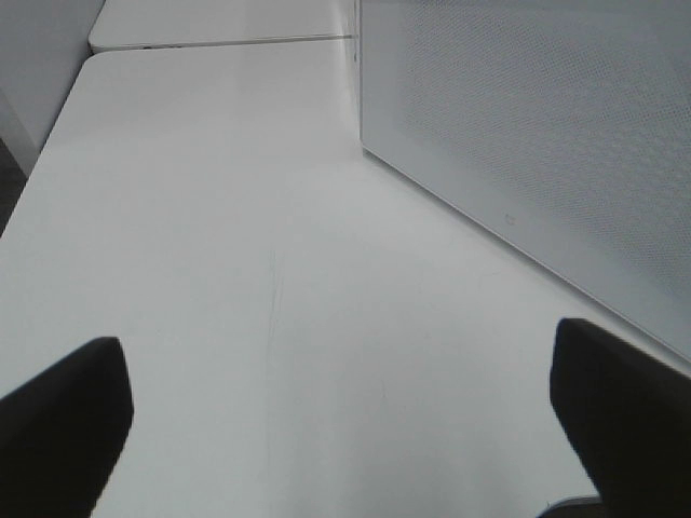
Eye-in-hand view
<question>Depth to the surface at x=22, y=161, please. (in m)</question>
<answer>About 0.596 m</answer>
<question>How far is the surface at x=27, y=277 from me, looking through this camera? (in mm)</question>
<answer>About 468 mm</answer>
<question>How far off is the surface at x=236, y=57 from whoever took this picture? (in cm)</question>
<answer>About 68.6 cm</answer>
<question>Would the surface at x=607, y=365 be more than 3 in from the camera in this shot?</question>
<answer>Yes</answer>
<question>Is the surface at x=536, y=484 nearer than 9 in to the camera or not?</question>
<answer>No</answer>
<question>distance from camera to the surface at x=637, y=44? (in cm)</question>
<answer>About 29.0 cm</answer>
